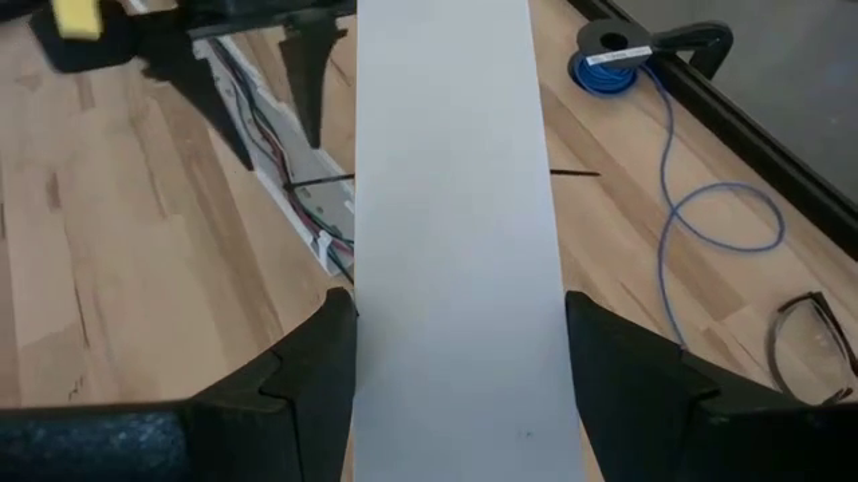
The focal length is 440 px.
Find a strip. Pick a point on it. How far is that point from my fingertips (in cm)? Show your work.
Where the fingertips would meet: pixel (468, 316), depth ≈ 10.9 cm
Strip: pixel (465, 414), depth ≈ 10.2 cm
Forward = object depth - fingertip depth = 10.2 - 10.9 = -0.7 cm
Right of the fingertips ≈ -0.1 cm
Down from the fingertips ≈ 2.2 cm
Straight-line distance = √(forward² + right² + down²) = √((-0.7)² + (-0.1)² + 2.2²) = 2.3 cm
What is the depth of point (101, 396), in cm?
29.7
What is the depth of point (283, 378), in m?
0.063
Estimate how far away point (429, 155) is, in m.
0.118
